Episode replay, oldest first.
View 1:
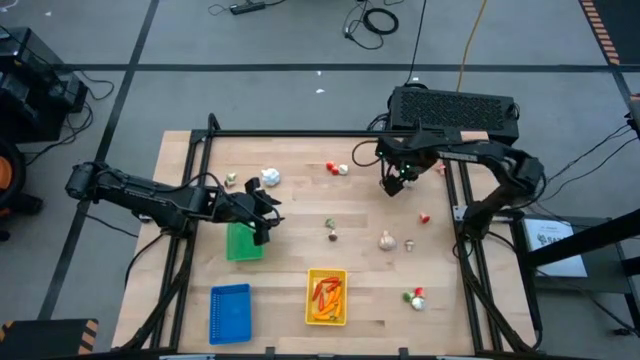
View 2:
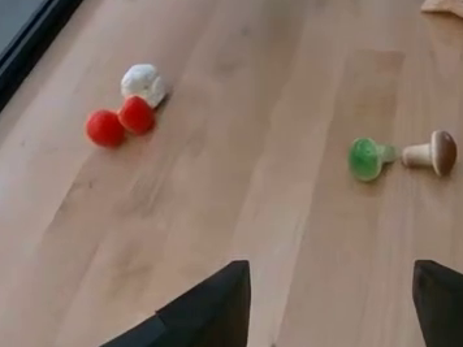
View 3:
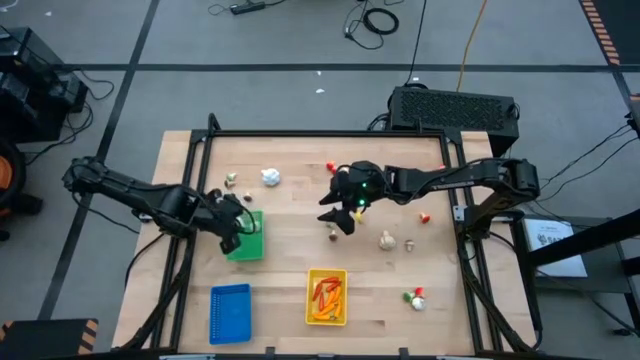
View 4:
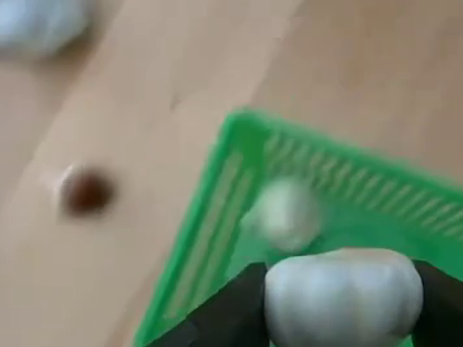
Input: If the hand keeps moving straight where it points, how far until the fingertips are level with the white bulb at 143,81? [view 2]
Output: around 27 centimetres
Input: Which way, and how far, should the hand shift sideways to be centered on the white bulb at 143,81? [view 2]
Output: 14 centimetres left
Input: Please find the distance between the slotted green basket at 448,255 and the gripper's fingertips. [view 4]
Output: around 14 centimetres
